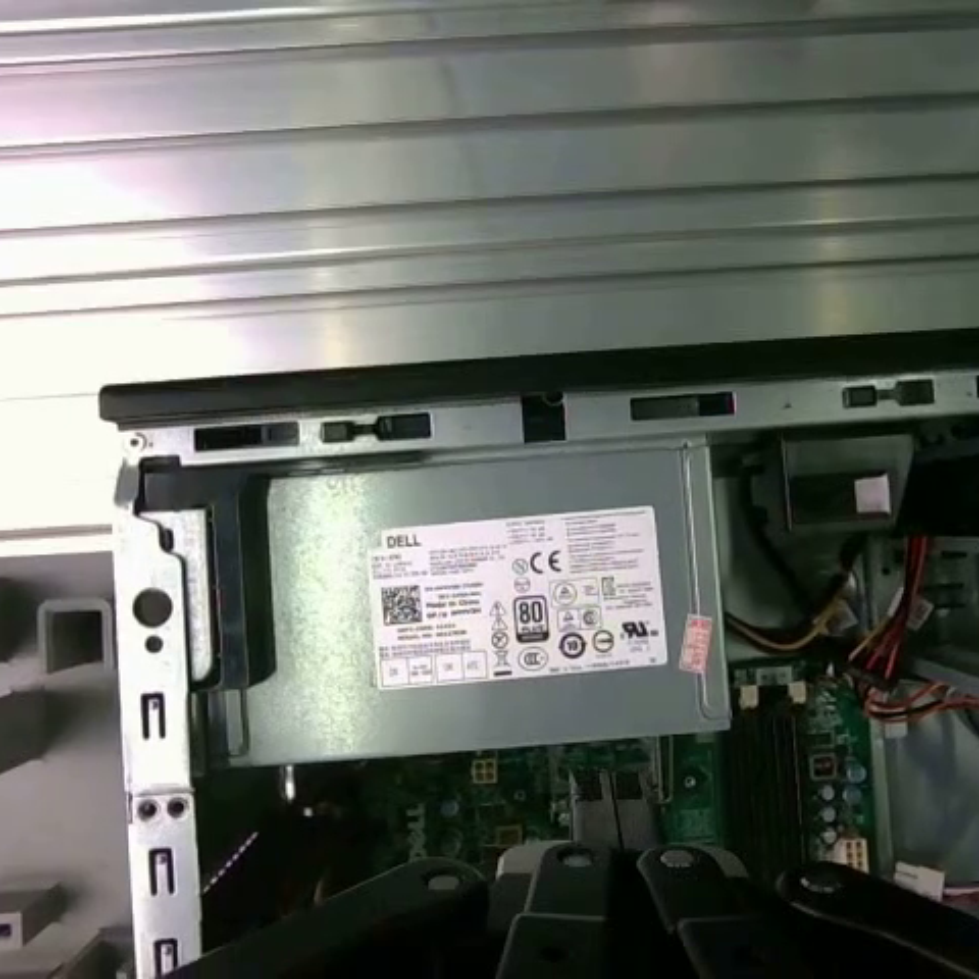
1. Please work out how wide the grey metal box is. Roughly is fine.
About 3 inches across.
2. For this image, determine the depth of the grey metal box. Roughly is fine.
It's about 8 inches away.
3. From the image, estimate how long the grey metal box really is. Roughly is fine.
About 5 inches.
